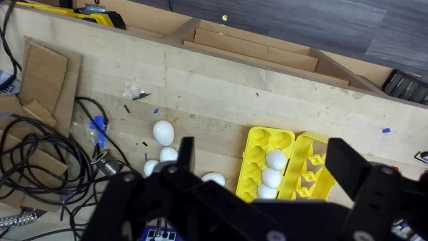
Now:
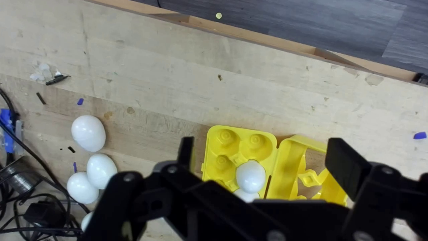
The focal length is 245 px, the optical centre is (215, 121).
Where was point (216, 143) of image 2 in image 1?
[252, 137]
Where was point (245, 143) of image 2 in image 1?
[272, 137]
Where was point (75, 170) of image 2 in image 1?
[146, 158]
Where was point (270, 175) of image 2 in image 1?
[289, 158]
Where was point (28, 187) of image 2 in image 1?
[114, 172]
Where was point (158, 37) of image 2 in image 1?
[217, 69]
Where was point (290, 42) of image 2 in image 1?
[288, 43]
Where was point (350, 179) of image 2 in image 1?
on the gripper
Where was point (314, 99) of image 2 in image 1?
[319, 108]
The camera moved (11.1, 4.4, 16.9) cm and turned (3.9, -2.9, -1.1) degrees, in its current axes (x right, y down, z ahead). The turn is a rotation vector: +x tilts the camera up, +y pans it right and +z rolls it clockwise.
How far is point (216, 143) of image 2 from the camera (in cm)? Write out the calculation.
Match in image 1: (252, 137)
Lens distortion: small
With the camera's turn undone = (252, 137) rotated by (-3.9, 2.9, 1.1) degrees = (265, 155)
Disparity in x = 265 - 216 = 49 px
Pixels from centre = 265 - 215 = 50 px
Depth = (focal length * move right - pixels from centre * move ahead) / disparity = (245 * 11.1 - 50 * 16.9) / 49 = (2719.5 - 845) / 49 = 1874.5 / 49 = 38.3 cm
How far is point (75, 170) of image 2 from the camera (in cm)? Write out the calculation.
Match in image 1: (146, 158)
Lens distortion: small
With the camera's turn undone = (146, 158) rotated by (-3.9, 2.9, 1.1) degrees = (158, 173)
Disparity in x = 158 - 75 = 83 px
Pixels from centre = 158 - 215 = -57 px
Depth = (focal length * move right - pixels from centre * move ahead) / disparity = (245 * 11.1 - (-57) * 16.9) / 83 = (2719.5 - (-963.3)) / 83 = 3682.8 / 83 = 44.4 cm
